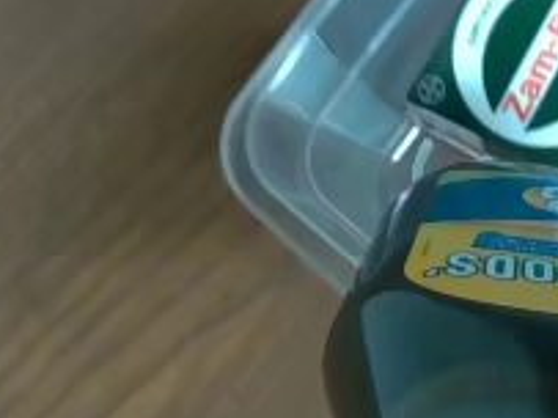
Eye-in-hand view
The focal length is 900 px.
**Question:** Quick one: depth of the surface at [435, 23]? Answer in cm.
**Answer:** 25.9 cm.

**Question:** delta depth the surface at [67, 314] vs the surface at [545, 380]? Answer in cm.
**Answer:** 26.9 cm.

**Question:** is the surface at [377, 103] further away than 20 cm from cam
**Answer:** Yes.

